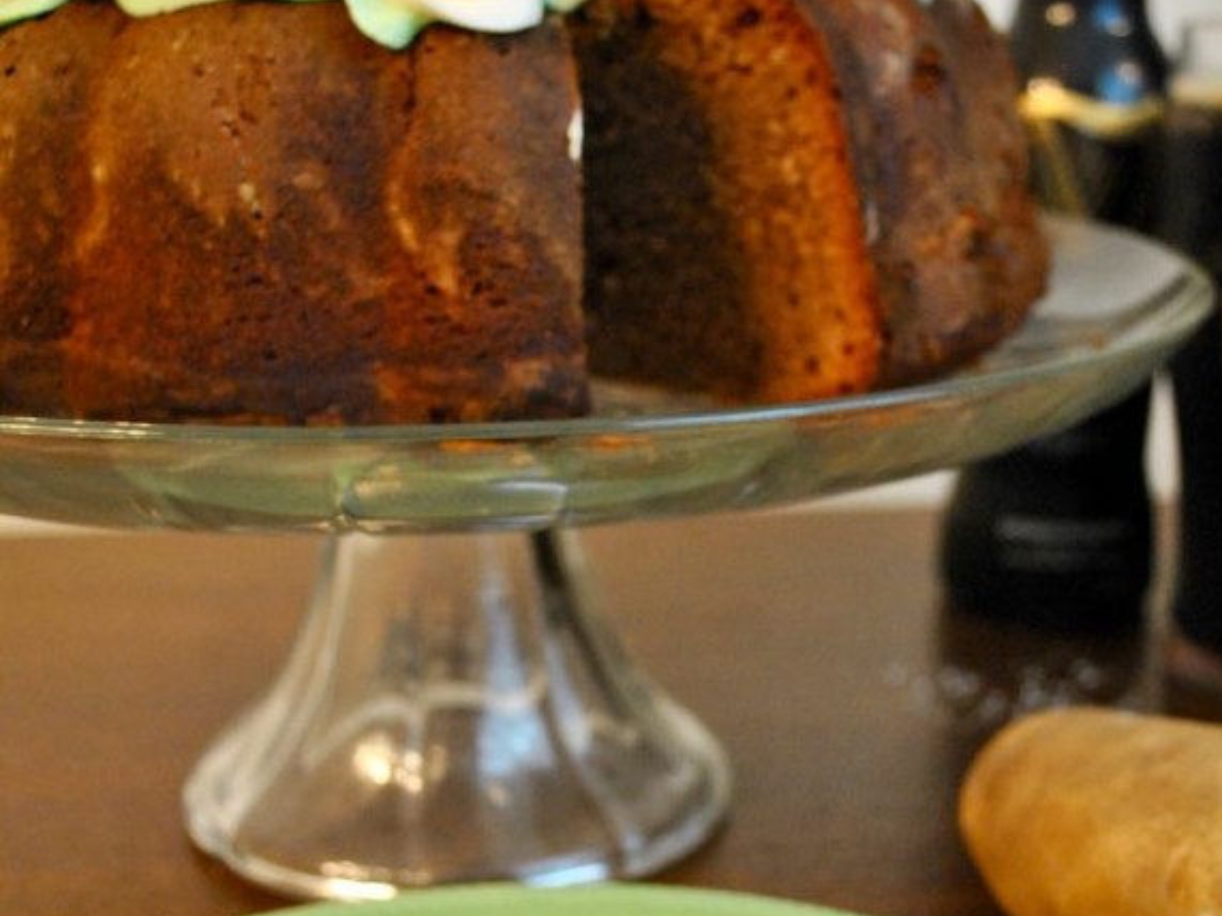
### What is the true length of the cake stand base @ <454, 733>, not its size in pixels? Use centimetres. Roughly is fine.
10 centimeters.

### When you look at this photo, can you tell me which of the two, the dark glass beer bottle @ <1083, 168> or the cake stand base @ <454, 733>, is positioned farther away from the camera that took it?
The dark glass beer bottle.

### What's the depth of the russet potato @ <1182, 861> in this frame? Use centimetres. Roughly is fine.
58 centimeters.

